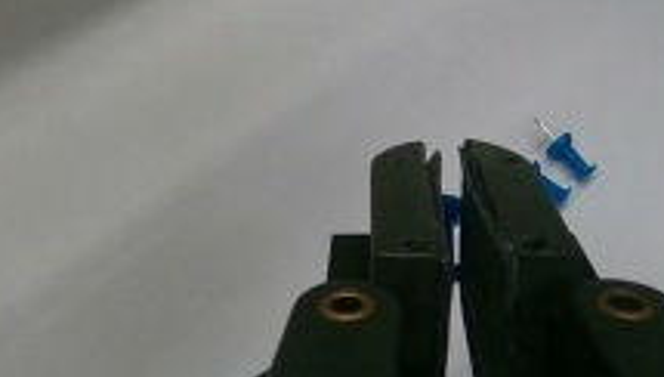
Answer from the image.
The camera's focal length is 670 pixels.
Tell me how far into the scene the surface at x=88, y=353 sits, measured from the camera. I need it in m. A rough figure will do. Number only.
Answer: 0.16
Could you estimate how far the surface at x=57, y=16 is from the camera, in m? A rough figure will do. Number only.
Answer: 0.21
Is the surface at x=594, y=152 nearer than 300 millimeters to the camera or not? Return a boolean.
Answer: true
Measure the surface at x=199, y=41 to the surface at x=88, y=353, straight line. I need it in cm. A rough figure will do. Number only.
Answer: 10
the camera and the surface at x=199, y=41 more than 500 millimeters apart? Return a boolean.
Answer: false
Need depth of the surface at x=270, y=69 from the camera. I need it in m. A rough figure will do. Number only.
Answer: 0.20
